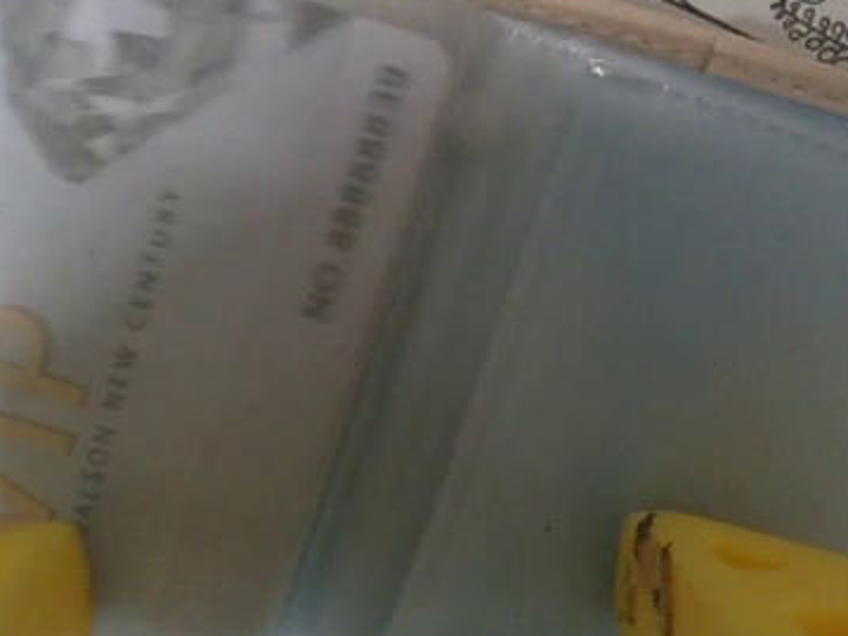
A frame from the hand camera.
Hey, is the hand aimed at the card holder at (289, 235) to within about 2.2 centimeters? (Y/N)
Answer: N.
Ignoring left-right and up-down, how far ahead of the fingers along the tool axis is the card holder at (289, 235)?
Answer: About 0.3 inches.
